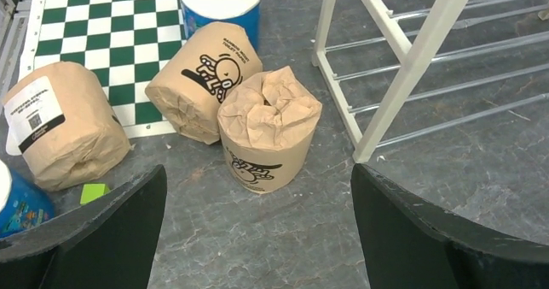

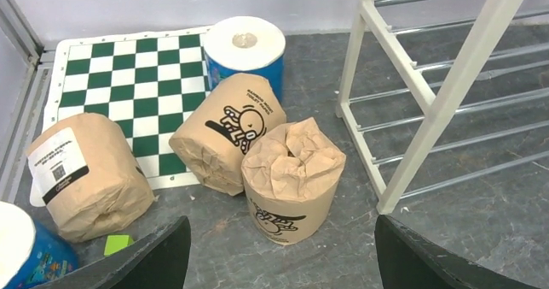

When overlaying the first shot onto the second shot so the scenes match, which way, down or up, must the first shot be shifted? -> down
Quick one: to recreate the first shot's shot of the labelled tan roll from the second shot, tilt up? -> no
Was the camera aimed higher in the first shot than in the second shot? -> no
